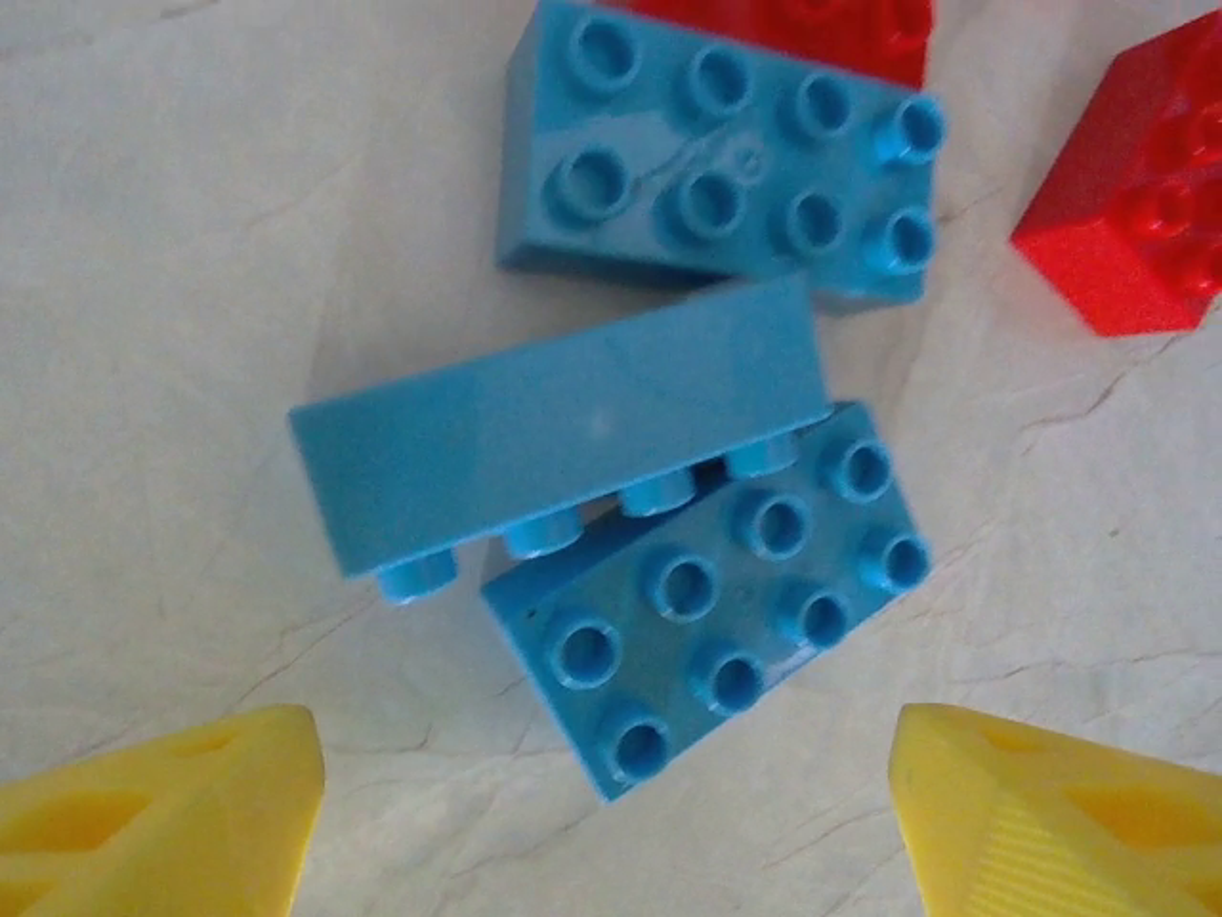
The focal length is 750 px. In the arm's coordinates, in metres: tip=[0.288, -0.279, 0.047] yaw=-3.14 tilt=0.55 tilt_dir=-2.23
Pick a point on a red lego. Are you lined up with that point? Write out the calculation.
Red lego: pixel (1121, 224)
Spot straight below the gripper: (584, 721)
Error right in the picture: about 0.096 m
Error up in the picture: about 0.074 m
Picture right, in the arm's axes = (cos(yaw), sin(yaw)) = (cos(-3.14), sin(-3.14)) = (-1.000, -0.002)
Picture up, in the arm's axes = (-sin(yaw), cos(yaw)) = (0.002, -1.000)
Move = error right * picture right + error up * picture up = 0.096 * (-1.000, -0.002) + 0.074 * (0.002, -1.000) = (-0.096, -0.074) m
New position = tip + move = (0.288, -0.279) + (-0.096, -0.074) = (0.192, -0.353) m
Distance to move = sqrt((-0.096)^2 + (-0.074)^2) = 0.121 m
Lined up (within 0.02 m)? 0.121 >= 0.02, so no
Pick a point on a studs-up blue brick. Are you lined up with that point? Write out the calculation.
Studs-up blue brick: pixel (655, 629)
Spot straight below the gripper: (584, 721)
Error right in the picture: about 0.010 m
Error up in the picture: about 0.012 m
Picture right, in the arm's axes = (cos(yaw), sin(yaw)) = (cos(-3.14), sin(-3.14)) = (-1.000, -0.002)
Picture up, in the arm's axes = (-sin(yaw), cos(yaw)) = (0.002, -1.000)
Move = error right * picture right + error up * picture up = 0.010 * (-1.000, -0.002) + 0.012 * (0.002, -1.000) = (-0.010, -0.012) m
New position = tip + move = (0.288, -0.279) + (-0.010, -0.012) = (0.278, -0.291) m
Distance to move = sqrt((-0.010)^2 + (-0.012)^2) = 0.016 m
Lined up (within 0.02 m)? 0.016 < 0.02, so yes
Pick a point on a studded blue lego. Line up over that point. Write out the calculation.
Studded blue lego: pixel (440, 459)
Spot straight below the gripper: (584, 721)
Error right in the picture: about -0.020 m
Error up in the picture: about 0.036 m
Picture right, in the arm's axes = (cos(yaw), sin(yaw)) = (cos(-3.14), sin(-3.14)) = (-1.000, -0.002)
Picture up, in the arm's axes = (-sin(yaw), cos(yaw)) = (0.002, -1.000)
Move = error right * picture right + error up * picture up = -0.020 * (-1.000, -0.002) + 0.036 * (0.002, -1.000) = (0.020, -0.036) m
New position = tip + move = (0.288, -0.279) + (0.020, -0.036) = (0.308, -0.315) m
Distance to move = sqrt(0.020^2 + (-0.036)^2) = 0.041 m
Already lined up (within 0.02 m)? 0.041 >= 0.02, so no
